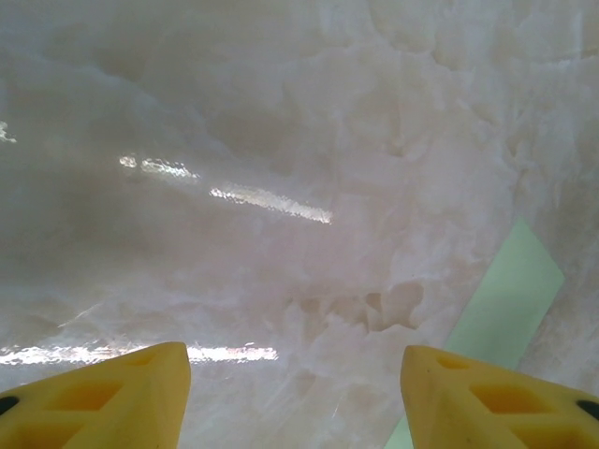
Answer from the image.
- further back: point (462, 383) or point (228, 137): Point (228, 137)
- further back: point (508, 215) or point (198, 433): Point (508, 215)
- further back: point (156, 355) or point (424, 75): Point (424, 75)
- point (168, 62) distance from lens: 108 millimeters
